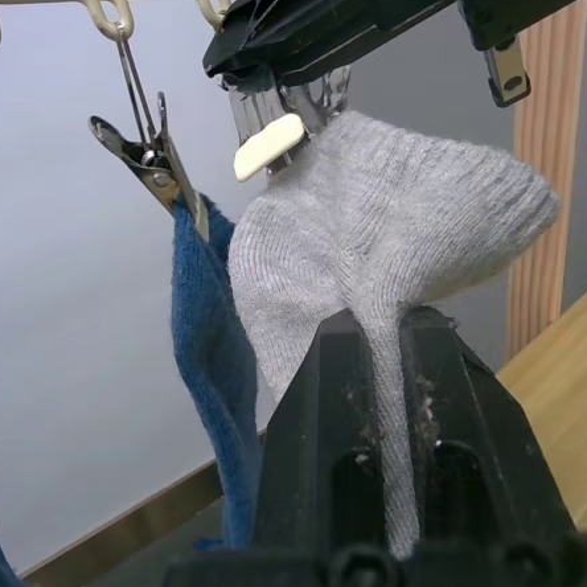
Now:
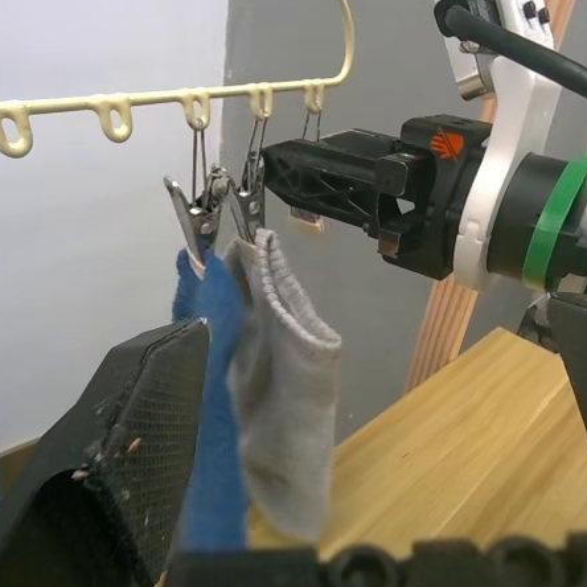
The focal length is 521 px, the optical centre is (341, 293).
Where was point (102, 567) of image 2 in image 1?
on the gripper
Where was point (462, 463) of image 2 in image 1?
[584, 443]
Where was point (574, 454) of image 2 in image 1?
out of view
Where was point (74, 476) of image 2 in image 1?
on the gripper
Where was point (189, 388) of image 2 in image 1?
on the gripper
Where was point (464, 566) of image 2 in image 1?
on the gripper
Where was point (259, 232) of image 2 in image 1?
moved
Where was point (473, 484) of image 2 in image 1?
out of view
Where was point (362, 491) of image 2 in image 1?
hidden
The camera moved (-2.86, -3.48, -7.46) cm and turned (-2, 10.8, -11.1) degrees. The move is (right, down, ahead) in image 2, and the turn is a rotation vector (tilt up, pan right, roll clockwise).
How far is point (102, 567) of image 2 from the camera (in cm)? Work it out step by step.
In image 1: it moves with the camera, so can't triangulate
Depth ≈ 6.7 cm
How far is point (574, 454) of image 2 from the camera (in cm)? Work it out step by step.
In image 1: out of view, so can't triangulate
Depth ≈ 45.2 cm
